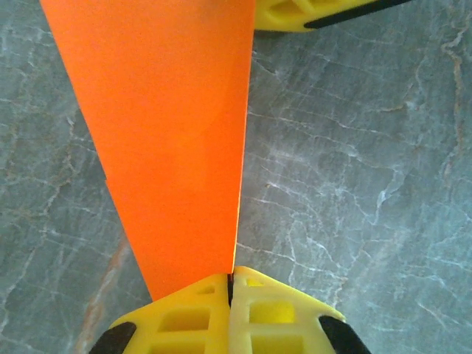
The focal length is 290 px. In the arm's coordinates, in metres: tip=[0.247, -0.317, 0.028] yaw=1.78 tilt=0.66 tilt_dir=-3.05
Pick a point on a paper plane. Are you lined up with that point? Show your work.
Paper plane: pixel (170, 133)
Spot straight below the gripper: (232, 278)
Offset right in the image ~ -0.024 m
Offset up in the image ~ 0.056 m
Image right, in the arm's axes = (cos(yaw), sin(yaw)) = (cos(1.78), sin(1.78)) = (-0.208, 0.978)
Image up, in the arm's axes = (-sin(yaw), cos(yaw)) = (-0.978, -0.208)
Move = offset right * image right + offset up * image up = -0.024 * (-0.208, 0.978) + 0.056 * (-0.978, -0.208) = (-0.050, -0.035) m
Goal = tip + move = (0.247, -0.317) + (-0.050, -0.035) = (0.197, -0.352) m
Length of the move = sqrt((-0.050)**2 + (-0.035)**2) = 0.061 m
Lined up (within 0.02 m)? 0.061 >= 0.02, so no
